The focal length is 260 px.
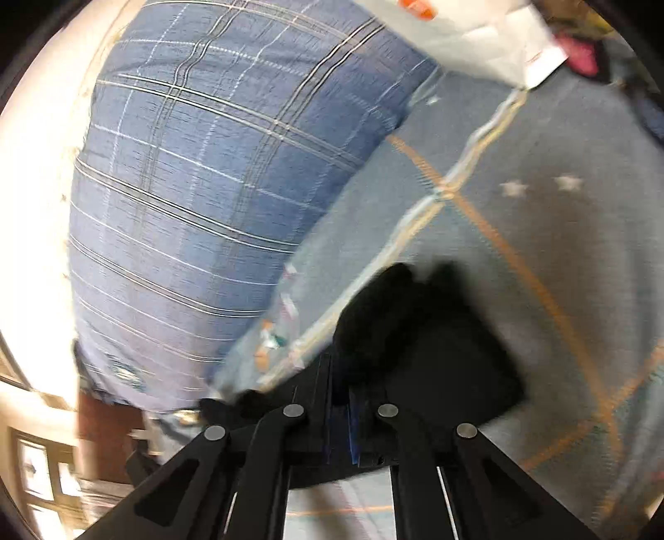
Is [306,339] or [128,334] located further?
[128,334]

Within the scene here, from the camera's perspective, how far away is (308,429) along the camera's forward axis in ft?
0.239

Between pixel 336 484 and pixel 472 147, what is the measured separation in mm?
346

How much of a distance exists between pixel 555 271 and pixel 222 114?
34.6 cm

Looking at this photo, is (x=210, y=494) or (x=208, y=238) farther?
(x=208, y=238)

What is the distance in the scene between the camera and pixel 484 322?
0.145 m

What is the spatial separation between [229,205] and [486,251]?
11.65 inches

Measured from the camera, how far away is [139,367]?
1.637ft

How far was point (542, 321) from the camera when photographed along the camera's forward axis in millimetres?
117

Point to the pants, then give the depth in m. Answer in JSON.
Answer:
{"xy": [436, 349], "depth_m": 0.161}

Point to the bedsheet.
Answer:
(581,257)

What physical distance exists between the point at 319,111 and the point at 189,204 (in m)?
0.206

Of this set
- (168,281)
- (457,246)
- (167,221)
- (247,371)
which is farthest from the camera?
(247,371)

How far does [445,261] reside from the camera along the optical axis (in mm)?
174

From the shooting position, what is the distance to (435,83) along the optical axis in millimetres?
214

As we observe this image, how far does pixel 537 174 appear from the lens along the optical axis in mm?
123

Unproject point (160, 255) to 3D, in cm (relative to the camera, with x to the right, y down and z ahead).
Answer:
(-27.5, -5.8, 33.0)

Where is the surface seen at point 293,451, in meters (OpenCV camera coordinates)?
(-0.012, 0.047, 0.064)

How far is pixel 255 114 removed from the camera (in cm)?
22.9
